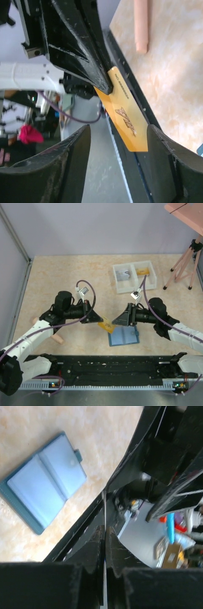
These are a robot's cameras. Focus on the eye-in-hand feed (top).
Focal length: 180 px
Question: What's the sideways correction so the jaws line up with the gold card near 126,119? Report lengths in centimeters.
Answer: right by 0.7 centimeters

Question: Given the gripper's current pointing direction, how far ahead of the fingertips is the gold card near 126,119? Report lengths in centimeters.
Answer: 2.4 centimeters

